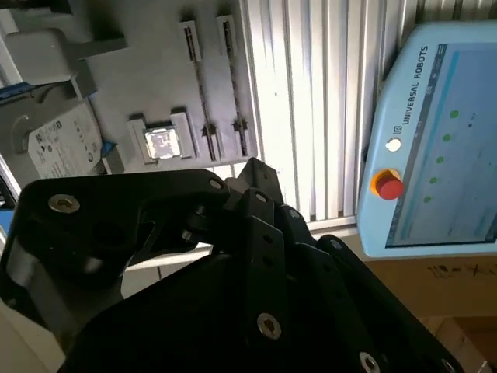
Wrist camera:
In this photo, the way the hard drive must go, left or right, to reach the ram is right.
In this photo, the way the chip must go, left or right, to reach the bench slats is right.
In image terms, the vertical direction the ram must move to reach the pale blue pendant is down.
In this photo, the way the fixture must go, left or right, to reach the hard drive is left.
